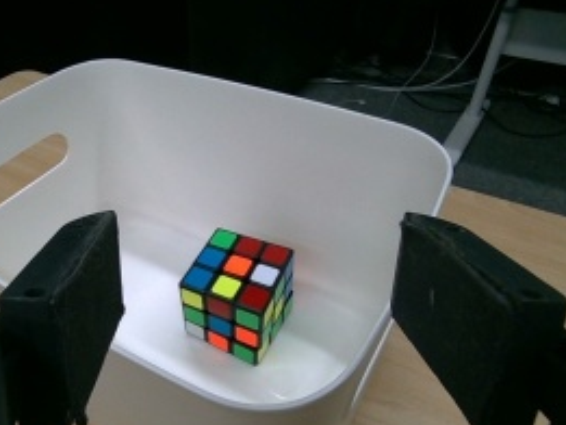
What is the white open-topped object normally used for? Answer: Storing or carrying items
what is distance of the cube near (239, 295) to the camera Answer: About 28.0 cm.
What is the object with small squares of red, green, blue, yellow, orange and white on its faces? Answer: It is a scrambled puzzle cube.
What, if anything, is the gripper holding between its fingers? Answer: The gripper is not holding anything between its fingers.
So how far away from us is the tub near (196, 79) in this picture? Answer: About 30.4 cm.
